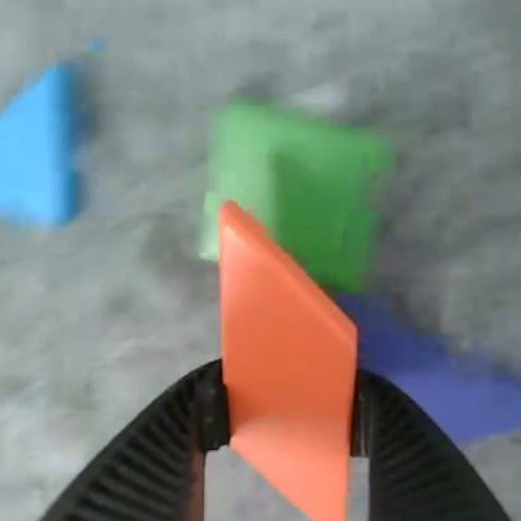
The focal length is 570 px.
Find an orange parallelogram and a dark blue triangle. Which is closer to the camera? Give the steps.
Orange parallelogram: at (283, 368), depth ≈ 11.5 cm
Dark blue triangle: at (454, 386), depth ≈ 14.0 cm
Compare the depths: 11.5 < 14.0
Closer to the camera: orange parallelogram
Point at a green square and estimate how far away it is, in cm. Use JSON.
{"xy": [309, 192], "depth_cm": 12.1}
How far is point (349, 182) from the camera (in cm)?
12.0
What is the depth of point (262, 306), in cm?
11.0
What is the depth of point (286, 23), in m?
0.119
